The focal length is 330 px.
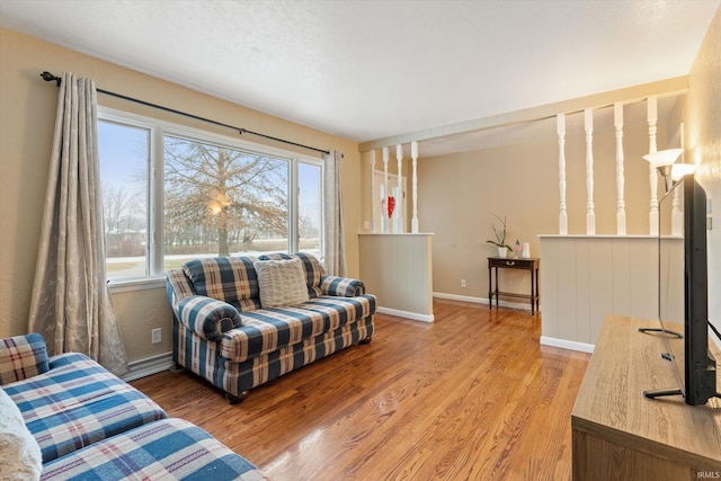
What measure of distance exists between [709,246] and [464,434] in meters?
1.89

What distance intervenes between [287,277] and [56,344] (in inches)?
64.4

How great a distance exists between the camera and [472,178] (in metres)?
5.21

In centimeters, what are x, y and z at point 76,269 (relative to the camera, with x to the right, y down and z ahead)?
(-189, 19, 219)

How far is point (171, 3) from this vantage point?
1.86 meters

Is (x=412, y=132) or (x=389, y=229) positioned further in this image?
(x=389, y=229)

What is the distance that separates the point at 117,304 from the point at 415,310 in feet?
10.1

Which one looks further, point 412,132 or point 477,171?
point 477,171

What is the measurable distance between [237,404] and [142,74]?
2.62m

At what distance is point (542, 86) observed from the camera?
2936 millimetres

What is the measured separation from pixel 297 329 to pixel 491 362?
5.47 feet

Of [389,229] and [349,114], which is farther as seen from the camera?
[389,229]

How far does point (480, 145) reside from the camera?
16.1 ft

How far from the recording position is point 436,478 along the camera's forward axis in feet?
4.92

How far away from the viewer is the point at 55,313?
83.3 inches

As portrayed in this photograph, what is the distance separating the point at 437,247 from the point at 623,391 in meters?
4.51

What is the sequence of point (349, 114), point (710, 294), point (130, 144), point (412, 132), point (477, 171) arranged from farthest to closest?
point (477, 171) > point (412, 132) > point (349, 114) > point (130, 144) > point (710, 294)

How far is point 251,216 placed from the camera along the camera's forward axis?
354 cm

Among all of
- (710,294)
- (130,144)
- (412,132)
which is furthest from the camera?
(412,132)

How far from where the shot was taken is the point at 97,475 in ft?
3.06

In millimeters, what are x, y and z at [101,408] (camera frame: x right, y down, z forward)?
(-1017, 660, 1295)

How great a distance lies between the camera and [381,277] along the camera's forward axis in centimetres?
458

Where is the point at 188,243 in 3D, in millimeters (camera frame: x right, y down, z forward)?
(-1578, 31, 3023)
